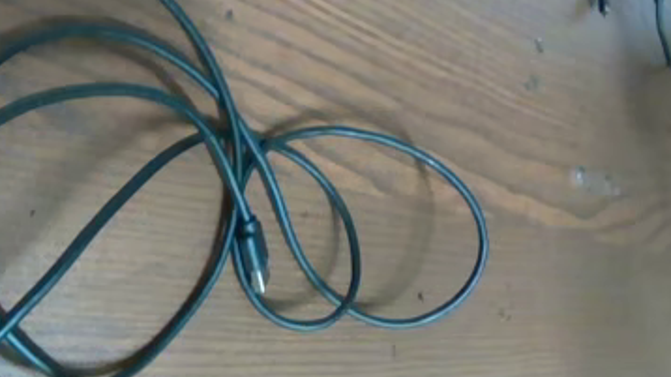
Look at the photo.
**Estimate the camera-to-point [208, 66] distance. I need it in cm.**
25.7 cm

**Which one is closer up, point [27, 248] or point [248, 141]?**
point [27, 248]

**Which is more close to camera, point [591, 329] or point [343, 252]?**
point [343, 252]

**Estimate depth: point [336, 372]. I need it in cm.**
30.6 cm

